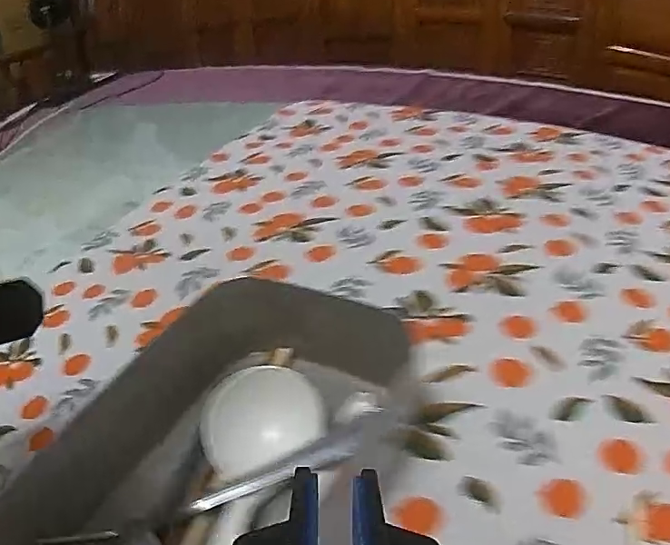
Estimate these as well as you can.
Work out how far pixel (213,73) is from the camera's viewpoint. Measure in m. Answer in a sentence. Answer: From where the picture was taken, pixel (213,73) is about 1.48 metres away.
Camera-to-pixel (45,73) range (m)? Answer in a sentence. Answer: The distance from the camera to pixel (45,73) is 1.67 metres.
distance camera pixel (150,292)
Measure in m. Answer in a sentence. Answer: Along the camera's viewing axis, pixel (150,292) is 0.40 metres out.
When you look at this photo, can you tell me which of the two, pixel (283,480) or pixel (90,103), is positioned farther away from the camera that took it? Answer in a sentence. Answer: Between pixel (283,480) and pixel (90,103), the more distant from the lens is pixel (90,103).
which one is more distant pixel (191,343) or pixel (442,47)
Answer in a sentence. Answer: As for pixel (191,343) and pixel (442,47), the farther away is pixel (442,47).
